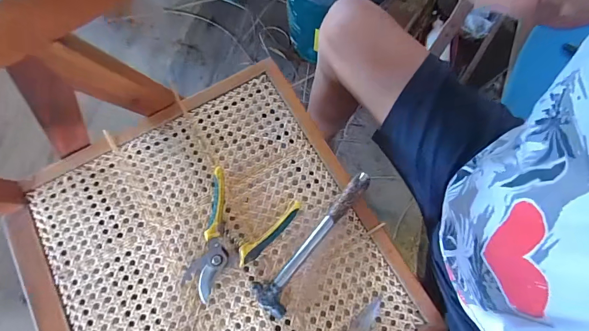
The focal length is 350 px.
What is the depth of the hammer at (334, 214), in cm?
50.4
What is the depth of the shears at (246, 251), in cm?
50.5
